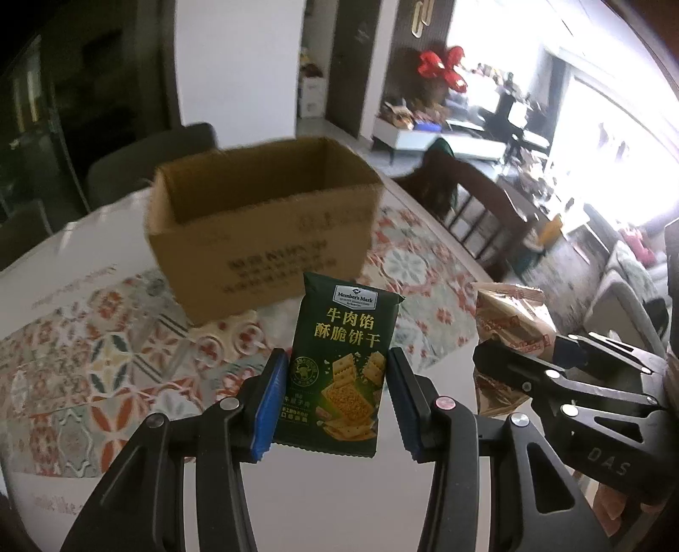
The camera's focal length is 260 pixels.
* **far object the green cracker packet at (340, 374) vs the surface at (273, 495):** the surface at (273, 495)
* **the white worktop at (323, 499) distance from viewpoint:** 190 millimetres
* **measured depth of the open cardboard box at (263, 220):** 212 millimetres
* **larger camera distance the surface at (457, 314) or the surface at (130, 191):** the surface at (130, 191)
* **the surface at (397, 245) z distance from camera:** 413 millimetres
